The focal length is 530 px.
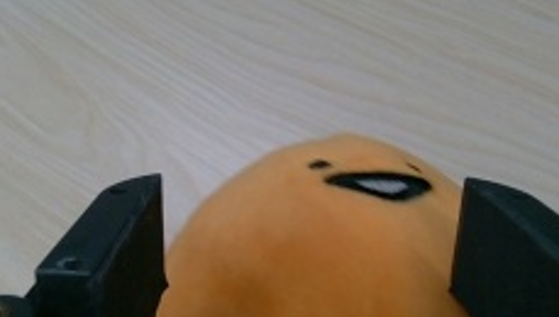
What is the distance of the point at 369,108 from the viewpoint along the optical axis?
28.5 centimetres

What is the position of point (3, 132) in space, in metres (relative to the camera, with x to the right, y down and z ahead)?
(-0.144, -0.013, 0.271)

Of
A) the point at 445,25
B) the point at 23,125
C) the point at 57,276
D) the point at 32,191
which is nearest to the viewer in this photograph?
the point at 57,276

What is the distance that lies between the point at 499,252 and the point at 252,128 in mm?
197

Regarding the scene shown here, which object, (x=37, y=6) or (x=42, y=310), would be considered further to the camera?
(x=37, y=6)

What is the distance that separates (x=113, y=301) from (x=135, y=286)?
1.0 cm

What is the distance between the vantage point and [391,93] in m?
0.29

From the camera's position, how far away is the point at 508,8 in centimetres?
34.3

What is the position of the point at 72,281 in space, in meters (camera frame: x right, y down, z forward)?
(-0.027, 0.016, 0.066)

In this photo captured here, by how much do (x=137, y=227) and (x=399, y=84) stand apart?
0.24 m

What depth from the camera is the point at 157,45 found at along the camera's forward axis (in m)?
0.32

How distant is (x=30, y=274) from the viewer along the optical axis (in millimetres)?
221

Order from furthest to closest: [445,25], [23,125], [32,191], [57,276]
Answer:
[445,25], [23,125], [32,191], [57,276]

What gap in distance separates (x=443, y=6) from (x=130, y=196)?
0.30 m

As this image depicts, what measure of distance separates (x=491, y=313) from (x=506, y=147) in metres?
0.20

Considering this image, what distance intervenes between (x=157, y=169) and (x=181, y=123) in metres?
0.03

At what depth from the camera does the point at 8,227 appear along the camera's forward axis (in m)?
0.24

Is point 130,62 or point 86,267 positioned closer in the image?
point 86,267

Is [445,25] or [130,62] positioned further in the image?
[445,25]

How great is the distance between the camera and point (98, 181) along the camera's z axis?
0.829ft

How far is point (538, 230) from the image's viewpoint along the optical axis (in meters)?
0.08

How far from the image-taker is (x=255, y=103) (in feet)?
0.94

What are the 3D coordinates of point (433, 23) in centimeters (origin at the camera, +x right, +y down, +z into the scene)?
(9.4, -8.3, 33.3)
